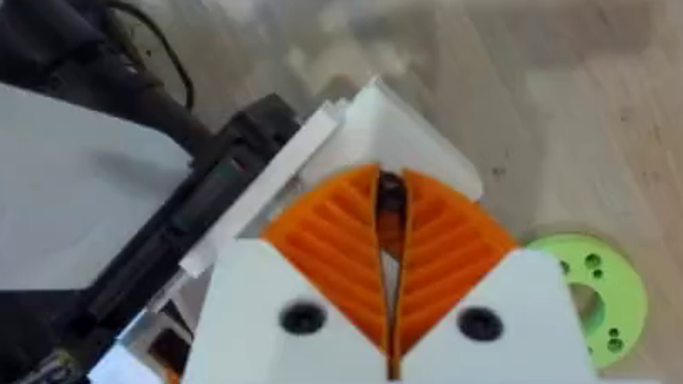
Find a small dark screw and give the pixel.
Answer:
(386, 198)

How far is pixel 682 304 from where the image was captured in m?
0.386

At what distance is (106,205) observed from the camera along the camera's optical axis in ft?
0.619

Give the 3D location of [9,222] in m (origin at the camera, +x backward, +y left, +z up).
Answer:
(-0.166, 0.087, -0.008)

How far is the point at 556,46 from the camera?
35.4 cm

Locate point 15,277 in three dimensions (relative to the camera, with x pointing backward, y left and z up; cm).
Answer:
(-18.2, 9.2, -2.4)

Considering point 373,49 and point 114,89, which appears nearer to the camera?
point 114,89

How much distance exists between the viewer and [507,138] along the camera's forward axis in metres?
0.374

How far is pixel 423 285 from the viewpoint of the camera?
138mm

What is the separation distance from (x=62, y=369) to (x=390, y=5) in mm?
1341

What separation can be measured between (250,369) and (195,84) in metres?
0.309

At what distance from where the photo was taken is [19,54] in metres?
0.210

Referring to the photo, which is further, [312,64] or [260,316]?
[312,64]

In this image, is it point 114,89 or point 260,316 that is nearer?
point 260,316

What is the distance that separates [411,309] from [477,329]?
0.014m

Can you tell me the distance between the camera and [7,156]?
0.153 m

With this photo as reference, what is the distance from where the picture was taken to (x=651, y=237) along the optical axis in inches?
14.83

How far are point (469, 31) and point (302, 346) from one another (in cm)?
28.5
